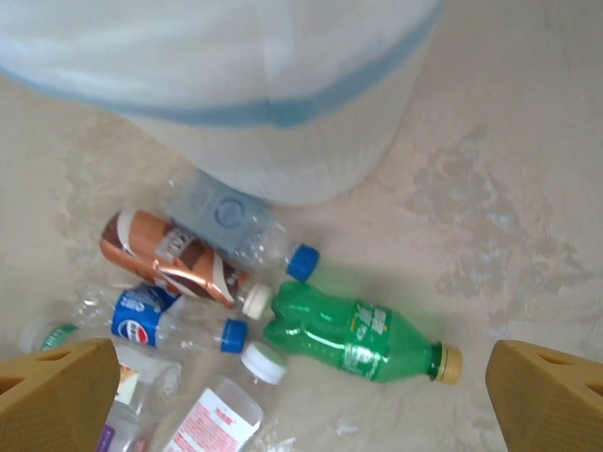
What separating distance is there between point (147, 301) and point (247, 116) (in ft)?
0.744

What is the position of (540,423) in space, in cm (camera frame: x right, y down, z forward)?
(4.9, 4.0, 7.4)

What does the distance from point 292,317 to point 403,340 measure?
9.0cm

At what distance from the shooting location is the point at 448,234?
1.158ft

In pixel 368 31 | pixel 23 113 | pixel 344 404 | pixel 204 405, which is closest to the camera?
pixel 368 31

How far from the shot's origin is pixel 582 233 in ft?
1.099

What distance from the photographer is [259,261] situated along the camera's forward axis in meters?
0.333

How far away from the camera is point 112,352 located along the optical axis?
9.4 centimetres

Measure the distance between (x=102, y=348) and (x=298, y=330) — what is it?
0.748 ft

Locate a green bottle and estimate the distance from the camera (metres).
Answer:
[344,340], 0.290 metres

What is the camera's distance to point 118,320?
31.7 centimetres

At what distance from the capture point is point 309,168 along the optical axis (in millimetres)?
259

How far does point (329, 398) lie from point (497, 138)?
0.978ft

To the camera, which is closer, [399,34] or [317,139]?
[399,34]

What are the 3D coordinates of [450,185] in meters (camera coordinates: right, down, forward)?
(0.148, -0.038, 0.362)

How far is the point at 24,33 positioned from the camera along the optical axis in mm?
111

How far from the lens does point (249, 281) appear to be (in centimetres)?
34.5

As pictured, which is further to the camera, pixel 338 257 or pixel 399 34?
pixel 338 257
